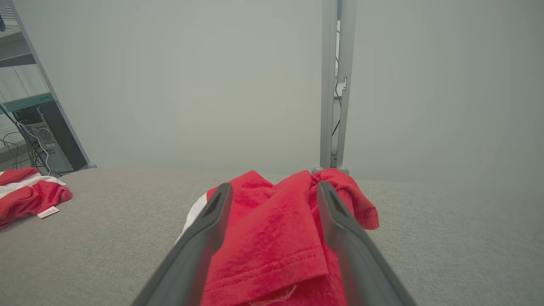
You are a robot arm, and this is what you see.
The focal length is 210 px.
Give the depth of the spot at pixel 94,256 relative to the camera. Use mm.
236 mm
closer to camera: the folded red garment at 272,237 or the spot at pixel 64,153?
The folded red garment at 272,237
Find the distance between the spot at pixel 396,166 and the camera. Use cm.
60.1 cm
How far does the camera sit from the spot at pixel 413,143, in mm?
557 mm
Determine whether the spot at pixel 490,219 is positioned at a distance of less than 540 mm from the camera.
Yes
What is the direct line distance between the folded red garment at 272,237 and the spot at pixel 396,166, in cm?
58.0 cm
